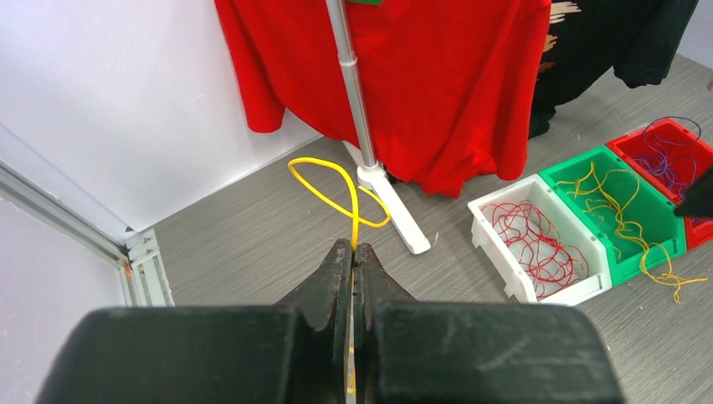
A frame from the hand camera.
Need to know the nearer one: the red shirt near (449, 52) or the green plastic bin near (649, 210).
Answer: The red shirt
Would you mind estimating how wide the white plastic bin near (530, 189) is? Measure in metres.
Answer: 0.129 m
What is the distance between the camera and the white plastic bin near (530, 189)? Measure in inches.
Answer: 21.9 in
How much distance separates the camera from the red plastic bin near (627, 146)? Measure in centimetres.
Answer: 56.6 cm
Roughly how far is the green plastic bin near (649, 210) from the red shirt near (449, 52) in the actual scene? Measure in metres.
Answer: 0.383 m
